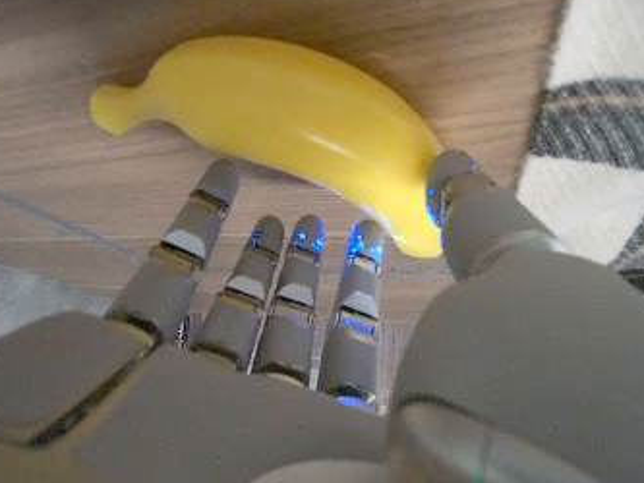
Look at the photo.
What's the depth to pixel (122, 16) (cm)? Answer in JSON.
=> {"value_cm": 13.3}
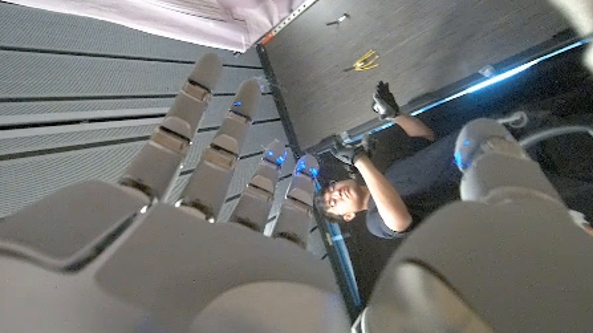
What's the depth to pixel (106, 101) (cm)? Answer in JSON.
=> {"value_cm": 120.4}
